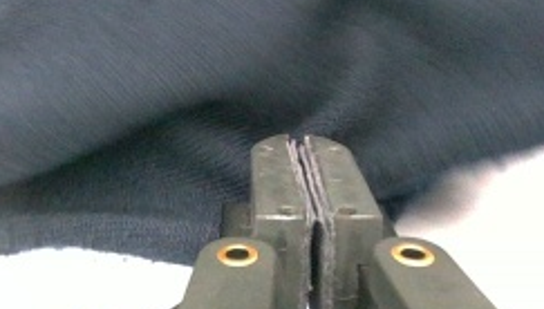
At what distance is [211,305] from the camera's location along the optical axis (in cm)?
6.3

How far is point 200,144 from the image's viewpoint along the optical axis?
147mm

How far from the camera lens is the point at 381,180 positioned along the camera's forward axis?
141 millimetres

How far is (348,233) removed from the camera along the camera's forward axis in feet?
0.270

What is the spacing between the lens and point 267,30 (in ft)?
0.437

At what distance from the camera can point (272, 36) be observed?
13.3 centimetres
